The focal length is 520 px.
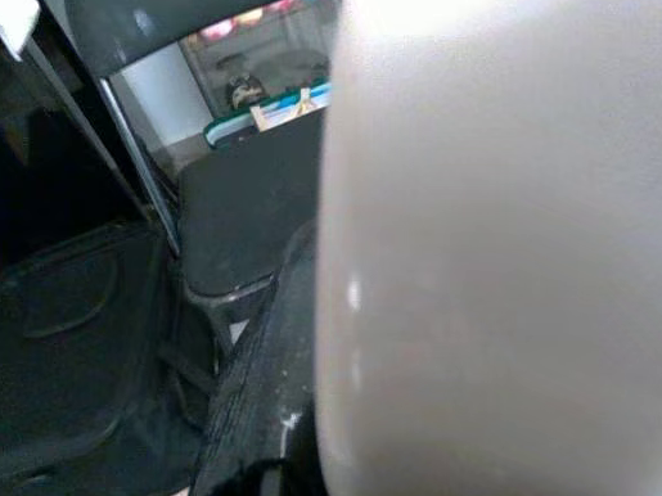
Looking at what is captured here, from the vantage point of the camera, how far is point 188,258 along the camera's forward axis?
2.079 feet

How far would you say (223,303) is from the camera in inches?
22.45

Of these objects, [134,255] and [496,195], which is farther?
[134,255]

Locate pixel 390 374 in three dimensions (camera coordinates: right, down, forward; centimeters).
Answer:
(0.7, 1.5, 6.3)

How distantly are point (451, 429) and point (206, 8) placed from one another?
758mm

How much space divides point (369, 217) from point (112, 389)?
2.536 feet

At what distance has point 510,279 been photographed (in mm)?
58

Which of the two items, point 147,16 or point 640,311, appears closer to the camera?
point 640,311

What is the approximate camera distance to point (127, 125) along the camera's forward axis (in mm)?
741

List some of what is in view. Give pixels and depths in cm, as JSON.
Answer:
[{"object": "pale handle", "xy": [532, 247], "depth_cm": 5.7}]

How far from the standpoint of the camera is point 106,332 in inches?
32.38

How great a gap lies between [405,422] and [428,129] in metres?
0.035

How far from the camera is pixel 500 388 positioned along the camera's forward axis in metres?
0.061

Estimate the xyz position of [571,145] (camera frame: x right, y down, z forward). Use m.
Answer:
(0.026, -0.011, 0.054)

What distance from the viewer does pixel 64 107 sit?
0.988m

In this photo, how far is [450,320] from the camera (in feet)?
0.198

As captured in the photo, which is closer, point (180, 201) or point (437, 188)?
point (437, 188)

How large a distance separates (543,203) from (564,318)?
13 mm
